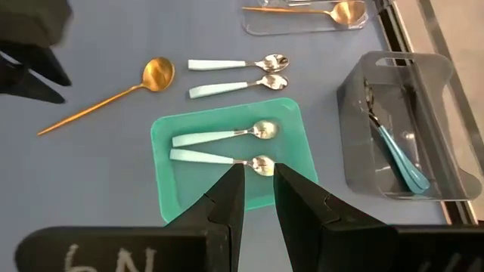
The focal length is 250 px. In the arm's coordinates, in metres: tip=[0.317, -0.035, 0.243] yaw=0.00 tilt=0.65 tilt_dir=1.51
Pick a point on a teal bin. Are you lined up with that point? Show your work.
Teal bin: at (185, 178)
Where the gripper would land if lowered straight down: (239, 198)
Gap right in the picture ≈ -0.075 m
Gap up in the picture ≈ 0.025 m
Picture right, in the arm's axes = (cos(yaw), sin(yaw)) = (cos(0.00), sin(0.00)) = (1.000, 0.000)
Picture up, in the arm's axes = (-sin(yaw), cos(yaw)) = (0.000, 1.000)
Move = gap right · picture right + gap up · picture up = -0.075 · (1.000, 0.000) + 0.025 · (0.000, 1.000) = (-0.075, 0.025) m
Target = tip + move = (0.317, -0.035) + (-0.075, 0.025) = (0.242, -0.010) m
Length of the move = √((-0.075)² + 0.025²) = 0.079 m
Lined up (within 0.02 m)? 0.079 ≥ 0.02, so no
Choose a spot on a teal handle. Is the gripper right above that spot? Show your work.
Teal handle: at (417, 182)
Where the gripper would land if lowered straight down: (239, 198)
Gap right in the picture ≈ 0.262 m
Gap up in the picture ≈ 0.024 m
Picture right, in the arm's axes = (cos(yaw), sin(yaw)) = (cos(0.00), sin(0.00)) = (1.000, 0.000)
Picture up, in the arm's axes = (-sin(yaw), cos(yaw)) = (0.000, 1.000)
Move = gap right · picture right + gap up · picture up = 0.262 · (1.000, 0.000) + 0.024 · (0.000, 1.000) = (0.262, 0.024) m
Target = tip + move = (0.317, -0.035) + (0.262, 0.024) = (0.579, -0.011) m
Length of the move = √(0.262² + 0.024²) = 0.263 m
Lined up (within 0.02 m)? 0.263 ≥ 0.02, so no
